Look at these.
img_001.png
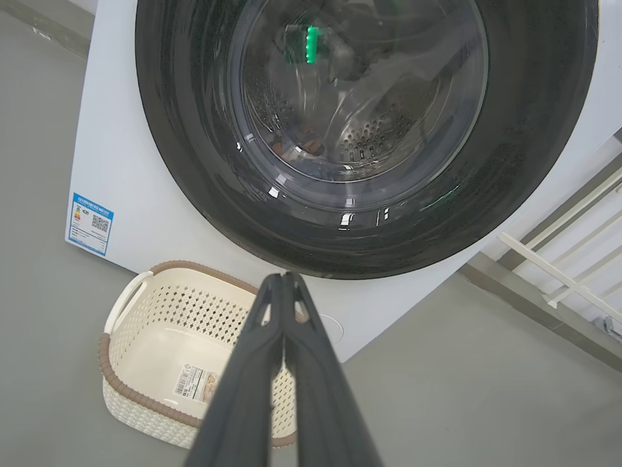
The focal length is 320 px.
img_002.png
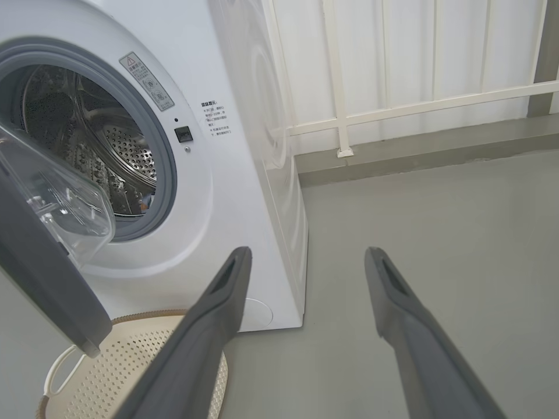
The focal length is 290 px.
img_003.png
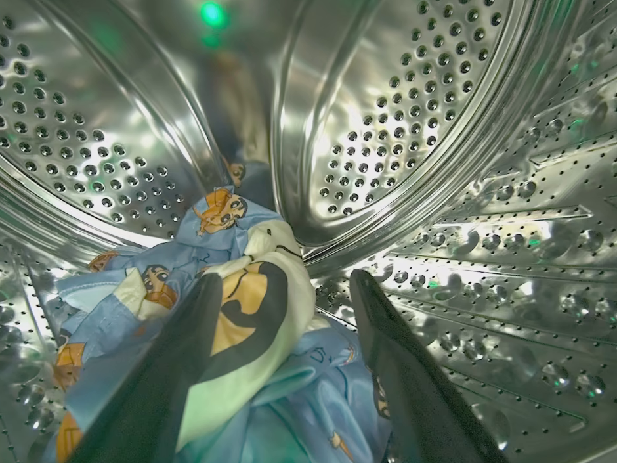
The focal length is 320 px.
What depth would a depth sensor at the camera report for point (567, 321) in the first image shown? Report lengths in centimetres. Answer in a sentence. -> Point (567, 321) in the first image shown sits 155.5 cm from the camera.
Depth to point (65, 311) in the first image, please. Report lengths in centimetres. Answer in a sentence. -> Point (65, 311) in the first image lies at roughly 46.4 cm from the camera.
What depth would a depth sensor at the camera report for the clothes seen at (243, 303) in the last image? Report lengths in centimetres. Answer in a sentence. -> The depth of the clothes seen at (243, 303) in the last image is 16.7 cm.
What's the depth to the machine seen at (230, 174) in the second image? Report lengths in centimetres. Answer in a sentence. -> The machine seen at (230, 174) in the second image appears at a camera distance of 43.7 cm.
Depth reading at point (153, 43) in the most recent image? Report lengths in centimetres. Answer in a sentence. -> Looking through the camera, point (153, 43) in the most recent image is about 20.9 cm away.
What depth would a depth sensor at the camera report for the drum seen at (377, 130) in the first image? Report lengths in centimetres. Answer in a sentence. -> The drum seen at (377, 130) in the first image appears at a camera distance of 43.0 cm.
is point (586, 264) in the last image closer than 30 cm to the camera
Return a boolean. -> True
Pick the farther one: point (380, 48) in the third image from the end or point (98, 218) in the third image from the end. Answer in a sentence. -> Looking at point (380, 48) in the third image from the end and point (98, 218) in the third image from the end, the one further back is point (98, 218) in the third image from the end.
